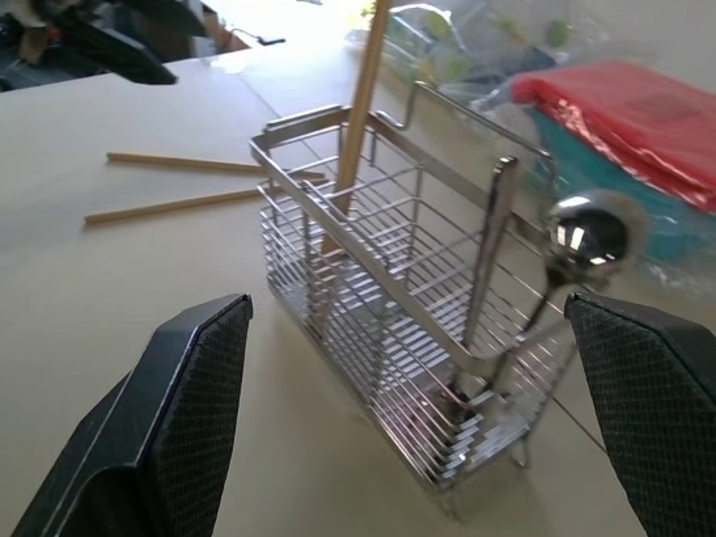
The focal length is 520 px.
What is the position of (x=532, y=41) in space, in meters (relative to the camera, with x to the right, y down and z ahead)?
(0.218, -0.286, 0.661)

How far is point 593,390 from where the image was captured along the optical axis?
0.307 feet

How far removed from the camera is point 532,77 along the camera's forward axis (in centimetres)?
52.9

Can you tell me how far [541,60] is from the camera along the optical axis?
63.6 centimetres

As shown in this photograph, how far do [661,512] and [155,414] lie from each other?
69mm

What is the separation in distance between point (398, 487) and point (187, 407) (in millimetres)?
266

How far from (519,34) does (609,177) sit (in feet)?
1.008

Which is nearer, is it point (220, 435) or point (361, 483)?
point (220, 435)

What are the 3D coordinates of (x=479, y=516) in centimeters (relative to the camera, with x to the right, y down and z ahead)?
(6.9, 14.1, 29.3)

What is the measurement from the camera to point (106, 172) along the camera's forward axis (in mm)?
532

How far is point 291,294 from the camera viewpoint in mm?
402

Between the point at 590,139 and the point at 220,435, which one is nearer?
the point at 220,435

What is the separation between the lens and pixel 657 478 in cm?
7.3

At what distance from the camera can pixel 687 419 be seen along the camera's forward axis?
0.068 meters

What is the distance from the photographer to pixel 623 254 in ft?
0.788

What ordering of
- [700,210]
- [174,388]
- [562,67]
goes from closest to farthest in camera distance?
[174,388], [700,210], [562,67]

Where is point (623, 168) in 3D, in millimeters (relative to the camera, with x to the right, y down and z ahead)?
(221, -84, 440)

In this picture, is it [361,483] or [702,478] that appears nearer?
[702,478]

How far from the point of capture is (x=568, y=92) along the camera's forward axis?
0.510 metres

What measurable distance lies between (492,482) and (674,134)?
13.90 inches

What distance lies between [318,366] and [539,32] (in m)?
0.554

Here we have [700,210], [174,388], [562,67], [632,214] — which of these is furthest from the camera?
[562,67]

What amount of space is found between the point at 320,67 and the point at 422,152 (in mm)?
489
